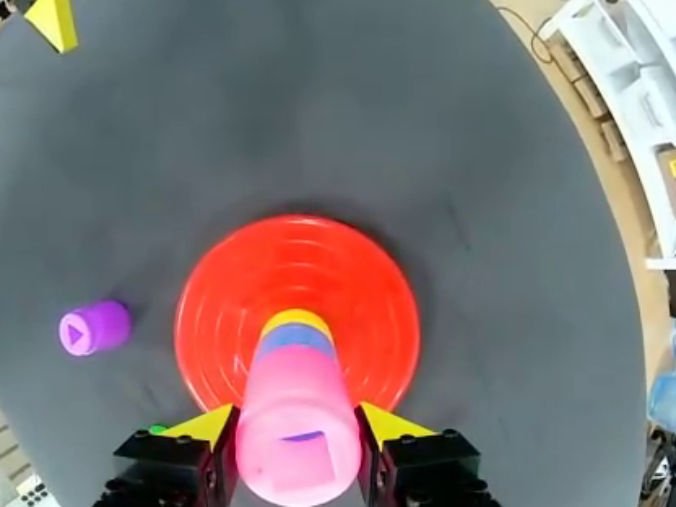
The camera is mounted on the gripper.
the surface at [65, 199] z-depth: 22.3 cm
real distance the surface at [147, 285] to the surface at [540, 470]: 39.1 cm
the surface at [496, 366] camera depth: 24.3 cm
camera-to-surface at [593, 319] distance: 25.1 cm
distance the surface at [65, 199] to the surface at [398, 316]: 28.3 cm
distance from camera to the surface at [398, 316]: 21.7 cm
